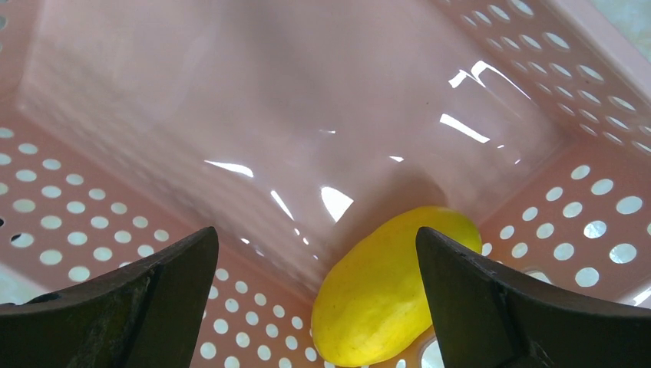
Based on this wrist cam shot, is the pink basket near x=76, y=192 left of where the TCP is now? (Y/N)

Y

